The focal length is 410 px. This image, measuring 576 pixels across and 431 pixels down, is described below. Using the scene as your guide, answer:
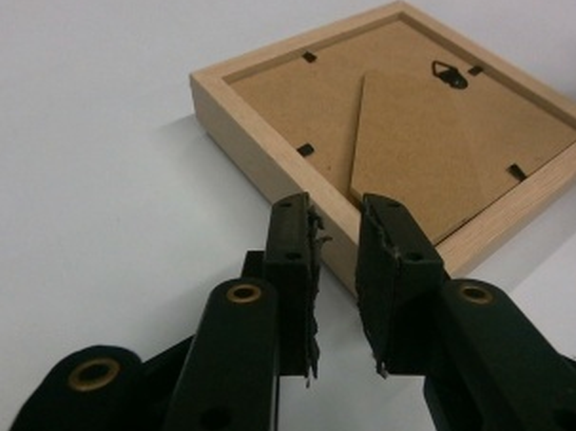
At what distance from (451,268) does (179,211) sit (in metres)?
0.102

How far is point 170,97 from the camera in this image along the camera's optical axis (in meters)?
0.201

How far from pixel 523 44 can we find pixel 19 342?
29.2 centimetres

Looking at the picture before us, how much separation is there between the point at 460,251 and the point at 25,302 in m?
0.135

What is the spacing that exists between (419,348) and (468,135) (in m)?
0.103

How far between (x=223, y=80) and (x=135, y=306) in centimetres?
9.0

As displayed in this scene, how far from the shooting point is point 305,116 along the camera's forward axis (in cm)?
15.6

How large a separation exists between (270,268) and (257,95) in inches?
4.07

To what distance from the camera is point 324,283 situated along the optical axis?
0.463 ft

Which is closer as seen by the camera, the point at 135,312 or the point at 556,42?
the point at 135,312

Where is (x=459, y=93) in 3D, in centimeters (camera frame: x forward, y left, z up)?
(16.9, -7.1, 5.0)

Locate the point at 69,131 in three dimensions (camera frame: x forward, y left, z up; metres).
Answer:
(0.185, 0.097, 0.037)

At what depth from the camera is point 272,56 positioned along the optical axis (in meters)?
0.171

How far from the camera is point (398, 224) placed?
3.37 inches

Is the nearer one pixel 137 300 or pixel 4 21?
pixel 137 300

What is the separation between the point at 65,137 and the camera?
182 millimetres

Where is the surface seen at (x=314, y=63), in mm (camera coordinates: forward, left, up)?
(176, -12, 65)

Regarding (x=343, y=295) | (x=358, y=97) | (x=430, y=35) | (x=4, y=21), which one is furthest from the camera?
(x=4, y=21)

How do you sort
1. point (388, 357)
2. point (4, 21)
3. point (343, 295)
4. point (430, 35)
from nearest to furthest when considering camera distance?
point (388, 357)
point (343, 295)
point (430, 35)
point (4, 21)

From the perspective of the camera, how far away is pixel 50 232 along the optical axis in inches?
6.01

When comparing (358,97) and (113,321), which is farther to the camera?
(358,97)

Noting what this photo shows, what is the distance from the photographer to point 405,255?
75mm

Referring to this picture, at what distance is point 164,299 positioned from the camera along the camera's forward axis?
5.45 inches
